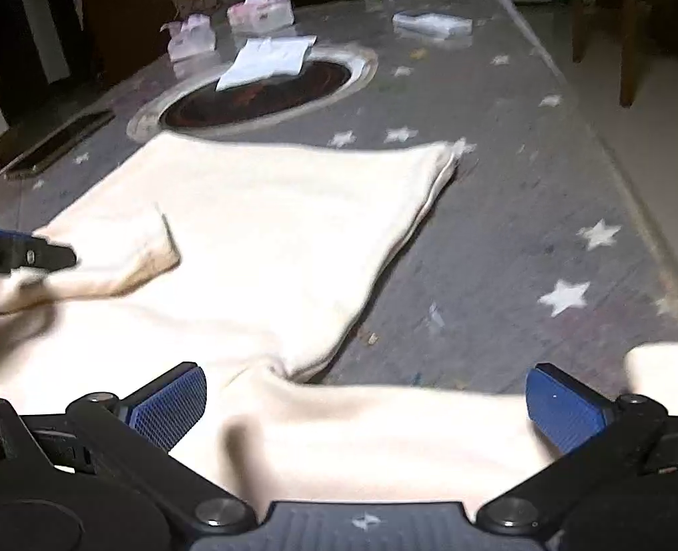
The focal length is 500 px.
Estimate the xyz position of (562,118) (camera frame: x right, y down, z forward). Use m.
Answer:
(0.183, -0.128, 0.364)

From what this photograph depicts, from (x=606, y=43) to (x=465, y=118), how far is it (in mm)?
3115

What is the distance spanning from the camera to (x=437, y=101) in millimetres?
426

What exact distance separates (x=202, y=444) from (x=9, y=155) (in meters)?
2.47

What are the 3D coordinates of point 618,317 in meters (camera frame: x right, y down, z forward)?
(0.126, 0.020, 0.199)

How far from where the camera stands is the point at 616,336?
192 millimetres

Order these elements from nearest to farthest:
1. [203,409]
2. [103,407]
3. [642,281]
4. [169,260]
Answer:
[103,407] → [203,409] → [642,281] → [169,260]

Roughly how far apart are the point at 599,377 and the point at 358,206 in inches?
6.41

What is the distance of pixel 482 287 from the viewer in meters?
0.23

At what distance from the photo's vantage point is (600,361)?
184mm

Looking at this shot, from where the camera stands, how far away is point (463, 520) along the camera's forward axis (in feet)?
0.18

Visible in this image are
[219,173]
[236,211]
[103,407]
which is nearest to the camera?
[103,407]

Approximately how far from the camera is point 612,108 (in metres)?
1.90

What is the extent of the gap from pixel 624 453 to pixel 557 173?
270 mm

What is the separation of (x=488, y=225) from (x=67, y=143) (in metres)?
0.52

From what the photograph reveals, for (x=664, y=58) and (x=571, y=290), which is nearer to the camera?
(x=571, y=290)

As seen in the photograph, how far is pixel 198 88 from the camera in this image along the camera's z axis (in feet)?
2.08

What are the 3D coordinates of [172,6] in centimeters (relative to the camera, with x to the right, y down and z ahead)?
(-149.3, -232.5, 371.6)

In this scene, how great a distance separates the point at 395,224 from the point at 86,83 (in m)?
4.79

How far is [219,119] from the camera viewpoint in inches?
19.74

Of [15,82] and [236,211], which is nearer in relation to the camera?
[236,211]

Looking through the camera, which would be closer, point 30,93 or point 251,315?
point 251,315

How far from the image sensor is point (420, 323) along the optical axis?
0.22 meters
